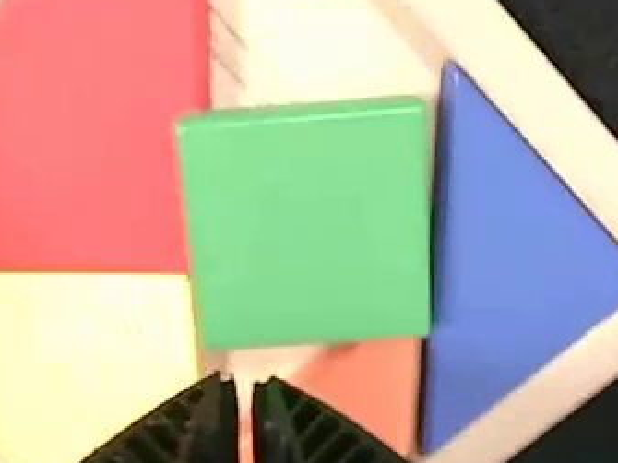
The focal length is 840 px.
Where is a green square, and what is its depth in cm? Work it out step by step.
Location: (305, 194)
Endpoints: (186, 233), (429, 215)
Span in pixels = √((429 - 186)² + (233 - 215)²) = 244 px
Physical span ≈ 3.7 cm
Distance = focal length × physical span / span in pixels = 840 × 3.7 / 244 = 12.7 cm
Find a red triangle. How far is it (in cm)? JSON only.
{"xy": [32, 161], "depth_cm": 12.9}
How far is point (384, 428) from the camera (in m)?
0.15
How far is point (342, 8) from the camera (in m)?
0.13
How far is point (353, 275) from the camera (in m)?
0.13
